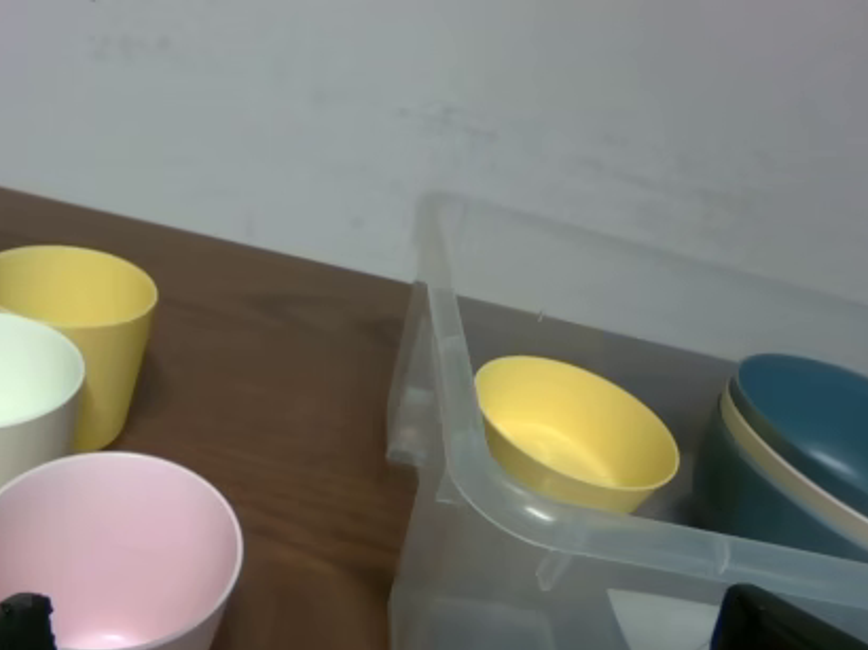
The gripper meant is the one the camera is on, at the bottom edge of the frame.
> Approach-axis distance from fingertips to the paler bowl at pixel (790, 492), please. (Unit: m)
Approximately 0.201 metres
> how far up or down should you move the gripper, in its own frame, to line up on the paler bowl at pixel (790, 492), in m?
0.119 metres down
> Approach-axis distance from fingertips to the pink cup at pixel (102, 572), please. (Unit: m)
Approximately 0.119 metres
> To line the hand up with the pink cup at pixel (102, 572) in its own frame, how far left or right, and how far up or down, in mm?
96 millimetres left and 97 millimetres down
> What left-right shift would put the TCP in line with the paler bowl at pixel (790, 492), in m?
0.202 metres right
